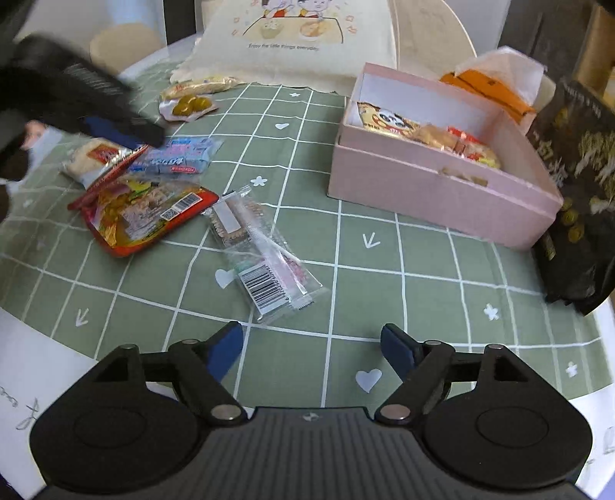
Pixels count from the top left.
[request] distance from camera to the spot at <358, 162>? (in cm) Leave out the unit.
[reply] 20.0
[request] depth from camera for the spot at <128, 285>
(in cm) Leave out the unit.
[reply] 17.0
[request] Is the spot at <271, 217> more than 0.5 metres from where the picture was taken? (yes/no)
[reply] no
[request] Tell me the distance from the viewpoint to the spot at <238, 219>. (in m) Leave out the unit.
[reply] 0.211
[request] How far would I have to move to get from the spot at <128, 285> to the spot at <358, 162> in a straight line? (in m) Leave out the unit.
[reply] 0.187
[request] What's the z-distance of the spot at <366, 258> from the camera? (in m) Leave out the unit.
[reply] 0.201
